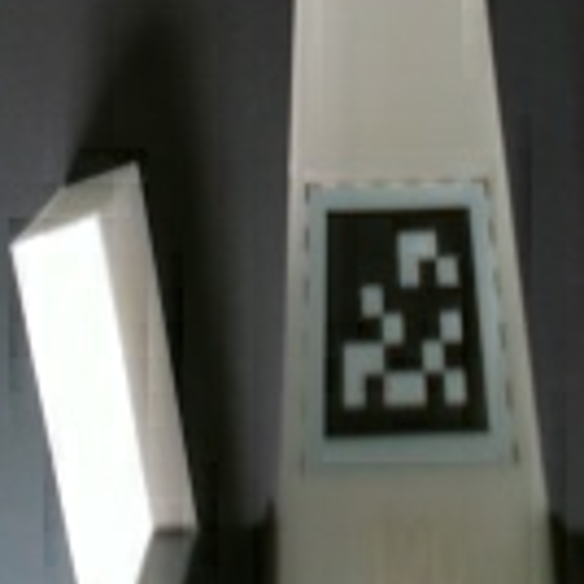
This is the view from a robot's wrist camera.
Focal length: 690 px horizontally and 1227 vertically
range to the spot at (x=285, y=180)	18.6 cm
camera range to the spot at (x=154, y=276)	18.9 cm
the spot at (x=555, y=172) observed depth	18.0 cm
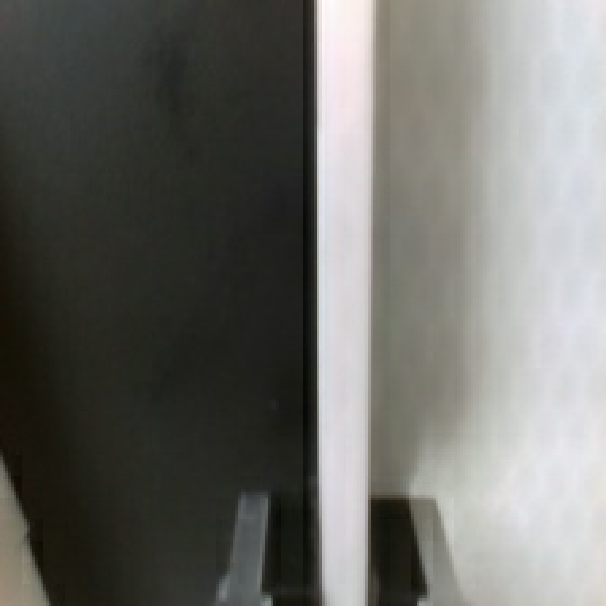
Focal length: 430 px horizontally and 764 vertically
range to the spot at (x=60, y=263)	8.9 cm
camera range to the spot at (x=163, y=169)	8.6 cm
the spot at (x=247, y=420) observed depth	9.4 cm
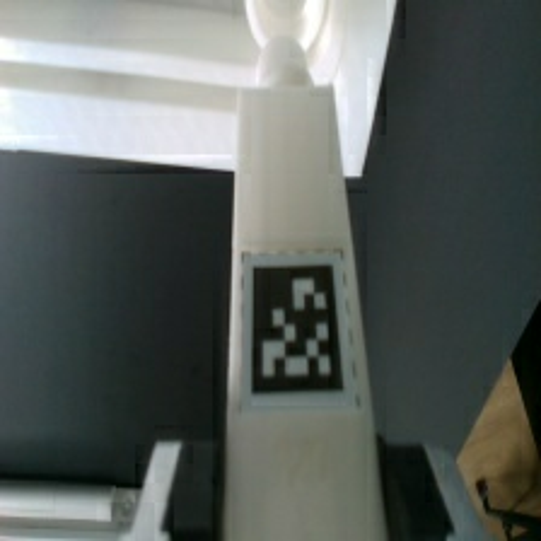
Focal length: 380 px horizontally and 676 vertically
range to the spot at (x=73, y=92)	17.6 cm
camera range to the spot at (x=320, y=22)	16.2 cm
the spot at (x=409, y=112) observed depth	21.8 cm
